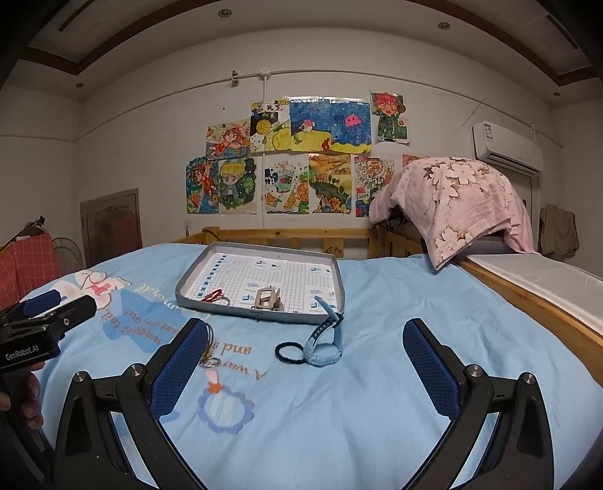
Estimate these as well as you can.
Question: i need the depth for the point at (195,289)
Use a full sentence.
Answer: Measured from the camera, the point at (195,289) is 49.5 centimeters away.

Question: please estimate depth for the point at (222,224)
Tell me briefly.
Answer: The point at (222,224) is at a depth of 144.6 centimeters.

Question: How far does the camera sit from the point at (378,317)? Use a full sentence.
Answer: Along the camera's viewing axis, the point at (378,317) is 41.2 centimeters out.

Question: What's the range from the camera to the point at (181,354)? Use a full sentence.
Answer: In camera coordinates, the point at (181,354) has a depth of 7.6 centimeters.

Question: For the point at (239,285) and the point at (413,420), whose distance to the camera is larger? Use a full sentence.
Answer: Of the point at (239,285) and the point at (413,420), the more remote from the camera is the point at (239,285).

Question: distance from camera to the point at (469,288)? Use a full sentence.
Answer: The distance from the camera to the point at (469,288) comes out to 43.7 centimeters.

